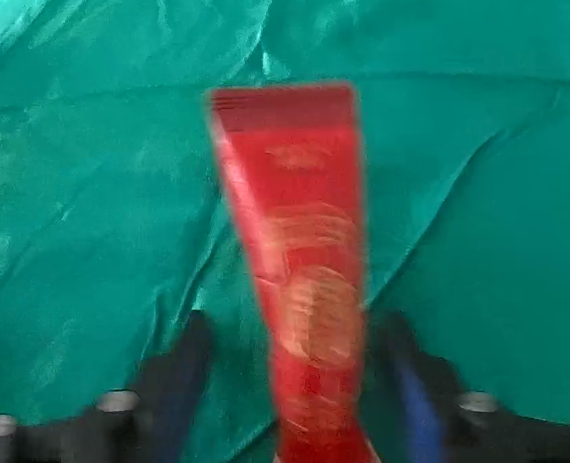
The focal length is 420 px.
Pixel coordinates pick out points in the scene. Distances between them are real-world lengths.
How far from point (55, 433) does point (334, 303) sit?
6.6cm

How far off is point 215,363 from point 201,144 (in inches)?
3.83

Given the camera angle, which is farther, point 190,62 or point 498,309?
point 190,62

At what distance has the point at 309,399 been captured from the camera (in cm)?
8.5

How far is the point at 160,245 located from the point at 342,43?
0.143 meters

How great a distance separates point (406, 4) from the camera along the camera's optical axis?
224 millimetres

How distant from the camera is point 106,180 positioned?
0.177 meters

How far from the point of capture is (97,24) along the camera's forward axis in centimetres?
27.3

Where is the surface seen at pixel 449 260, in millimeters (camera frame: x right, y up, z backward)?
(56, -10, -134)

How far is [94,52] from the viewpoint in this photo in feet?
0.815

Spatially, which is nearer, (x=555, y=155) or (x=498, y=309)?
(x=498, y=309)

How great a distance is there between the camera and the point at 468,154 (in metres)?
0.156

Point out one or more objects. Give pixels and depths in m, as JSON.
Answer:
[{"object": "red snack packet", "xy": [305, 307], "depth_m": 0.085}]

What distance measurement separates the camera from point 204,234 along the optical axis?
0.154 metres

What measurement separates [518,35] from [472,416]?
220mm

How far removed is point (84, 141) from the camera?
0.645 feet

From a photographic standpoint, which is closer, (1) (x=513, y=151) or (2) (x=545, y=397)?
(2) (x=545, y=397)

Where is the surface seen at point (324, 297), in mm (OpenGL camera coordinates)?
(8, -14, -85)
